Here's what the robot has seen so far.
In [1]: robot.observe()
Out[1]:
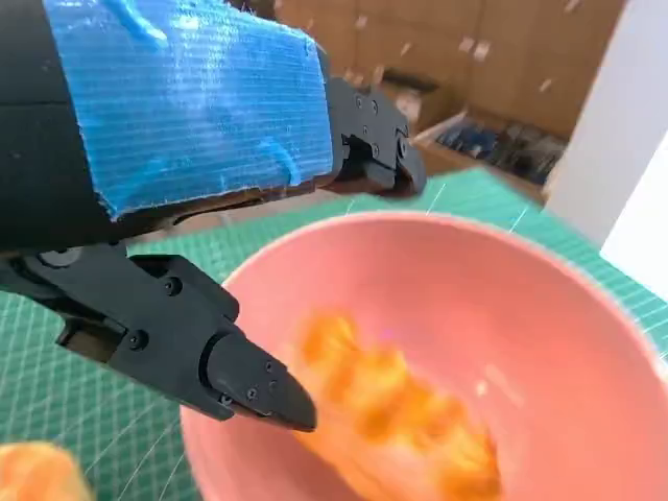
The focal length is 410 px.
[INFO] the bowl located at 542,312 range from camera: 227 millimeters
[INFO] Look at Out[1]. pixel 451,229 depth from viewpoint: 255 millimeters
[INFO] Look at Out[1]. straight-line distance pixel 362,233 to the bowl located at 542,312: 113 millimeters
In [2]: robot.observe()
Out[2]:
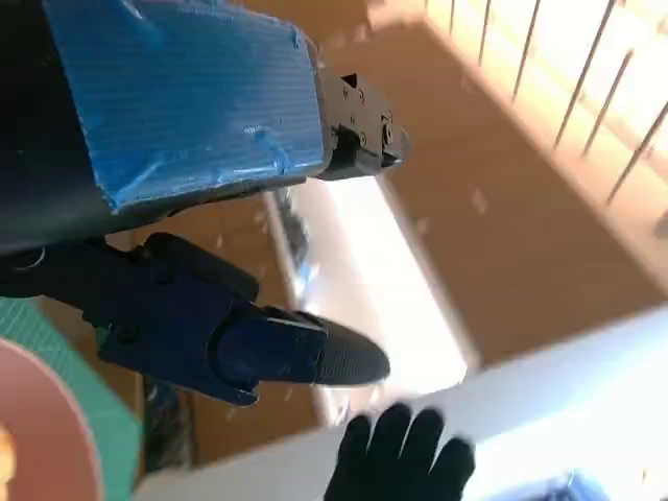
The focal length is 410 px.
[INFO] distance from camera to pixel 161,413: 1350 millimeters
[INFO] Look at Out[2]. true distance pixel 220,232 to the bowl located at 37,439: 1778 millimeters
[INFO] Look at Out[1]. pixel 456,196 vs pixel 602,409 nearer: Pixel 602,409
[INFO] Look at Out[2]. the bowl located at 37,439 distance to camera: 287 millimeters
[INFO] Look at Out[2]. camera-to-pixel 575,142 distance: 2565 millimeters
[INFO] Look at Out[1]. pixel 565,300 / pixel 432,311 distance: 81 millimeters
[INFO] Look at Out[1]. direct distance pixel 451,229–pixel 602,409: 122 millimeters
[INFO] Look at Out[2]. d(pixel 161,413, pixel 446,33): 2951 millimeters
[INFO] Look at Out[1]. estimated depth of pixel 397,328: 276 millimeters
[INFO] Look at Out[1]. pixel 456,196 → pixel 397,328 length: 219 millimeters
